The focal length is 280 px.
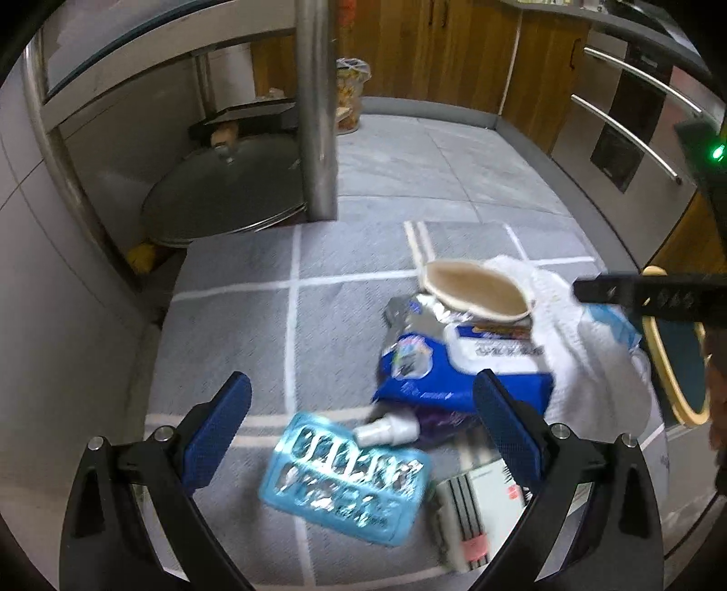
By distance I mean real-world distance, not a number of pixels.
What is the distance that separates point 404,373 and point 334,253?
14.4cm

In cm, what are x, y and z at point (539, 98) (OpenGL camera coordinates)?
(73.9, 82.2, -74.8)

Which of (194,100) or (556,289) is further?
(194,100)

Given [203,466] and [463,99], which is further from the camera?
[463,99]

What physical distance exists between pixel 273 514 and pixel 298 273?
0.20m

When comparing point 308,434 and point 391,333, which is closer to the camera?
point 308,434

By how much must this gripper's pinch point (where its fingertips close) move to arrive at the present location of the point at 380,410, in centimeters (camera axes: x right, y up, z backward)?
(1.4, -4.2, -5.0)

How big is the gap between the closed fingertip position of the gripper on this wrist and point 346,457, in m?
0.07

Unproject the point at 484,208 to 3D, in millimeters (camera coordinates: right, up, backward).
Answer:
(350, 251, -708)

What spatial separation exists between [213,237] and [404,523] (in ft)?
1.02

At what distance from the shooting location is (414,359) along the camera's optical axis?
0.16 m

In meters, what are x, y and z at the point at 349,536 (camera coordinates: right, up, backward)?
(-0.007, -0.148, -0.126)

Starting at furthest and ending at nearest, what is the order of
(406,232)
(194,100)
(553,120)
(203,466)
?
(553,120) → (194,100) → (406,232) → (203,466)

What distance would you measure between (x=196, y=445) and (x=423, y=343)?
140mm

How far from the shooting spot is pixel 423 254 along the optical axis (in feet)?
0.88

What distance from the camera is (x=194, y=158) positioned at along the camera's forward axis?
40.0 centimetres

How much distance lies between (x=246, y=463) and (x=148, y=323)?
469 millimetres

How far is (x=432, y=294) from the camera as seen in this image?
0.717 ft

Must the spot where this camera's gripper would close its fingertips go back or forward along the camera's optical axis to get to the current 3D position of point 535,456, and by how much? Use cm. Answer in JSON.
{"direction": "back", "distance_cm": 7.4}

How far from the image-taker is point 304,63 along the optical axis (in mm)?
157

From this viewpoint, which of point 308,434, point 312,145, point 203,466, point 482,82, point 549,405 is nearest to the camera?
point 203,466

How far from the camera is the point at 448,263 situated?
21.2 cm

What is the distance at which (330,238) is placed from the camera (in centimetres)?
27.1

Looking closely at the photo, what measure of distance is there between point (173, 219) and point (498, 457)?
0.43 metres

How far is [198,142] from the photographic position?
1.726 feet

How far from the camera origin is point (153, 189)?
0.35 metres

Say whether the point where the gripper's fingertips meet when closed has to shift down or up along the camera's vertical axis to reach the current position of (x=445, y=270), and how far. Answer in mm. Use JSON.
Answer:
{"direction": "up", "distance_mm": 56}
